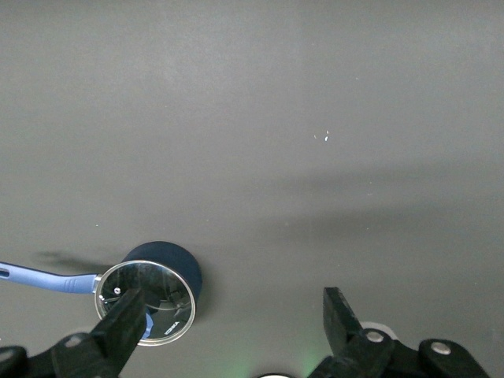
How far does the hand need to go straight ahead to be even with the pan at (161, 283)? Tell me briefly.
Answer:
Close to 34.9 cm.
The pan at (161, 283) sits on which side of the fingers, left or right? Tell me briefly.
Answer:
My answer: left.
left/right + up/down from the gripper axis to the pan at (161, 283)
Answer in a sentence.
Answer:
The gripper should go 15.0 cm left and 12.6 cm down.
